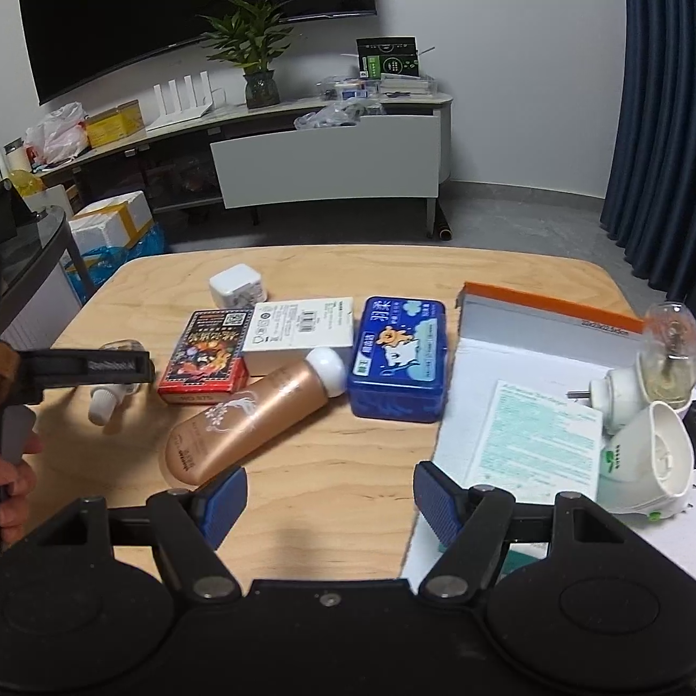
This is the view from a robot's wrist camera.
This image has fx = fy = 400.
Q1. Is the blue tin at (397, 378)'s width under 7.8cm?
A1. yes

Q2. Determine whether the brown bottle at (227, 431) is narrower than 5cm.
A2. yes

Q3. Measure the blue tin at (397, 378) to the brown bottle at (227, 431), straight line.
A3. 10.5cm

Q4. Range to the blue tin at (397, 378)?
A4. 23.1cm

